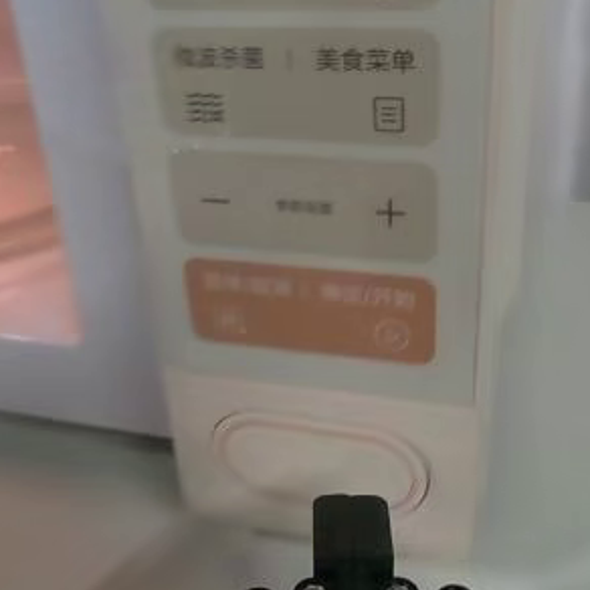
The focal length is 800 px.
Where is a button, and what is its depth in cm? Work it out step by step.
Location: (336, 207)
Edges: (176, 199), (434, 213)
Span in pixels = √((434 - 176)² + (213 - 199)²) = 258 px
Real span ≈ 5.8 cm
Depth = focal length × real span / span in pixels = 800 × 5.8 / 258 = 18.0 cm
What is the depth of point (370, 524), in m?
0.152
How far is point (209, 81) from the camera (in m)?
0.164
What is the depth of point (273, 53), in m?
0.158
